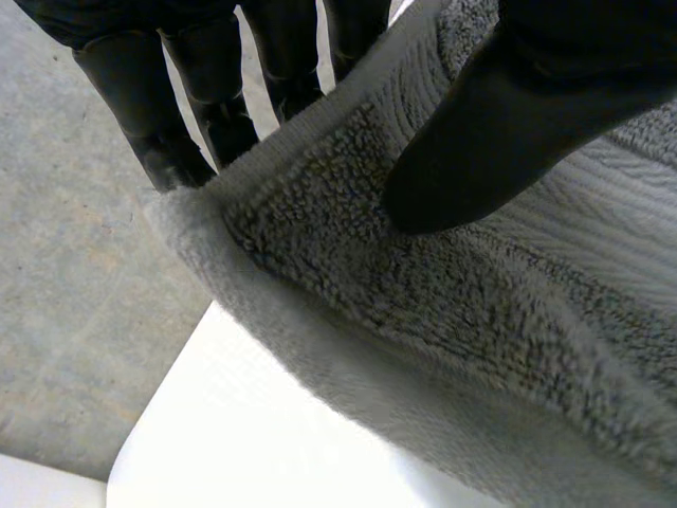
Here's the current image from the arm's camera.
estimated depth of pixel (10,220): 48 centimetres
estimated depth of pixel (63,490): 48 centimetres
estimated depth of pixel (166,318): 58 centimetres
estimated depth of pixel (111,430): 55 centimetres
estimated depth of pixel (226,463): 32 centimetres
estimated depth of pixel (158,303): 57 centimetres
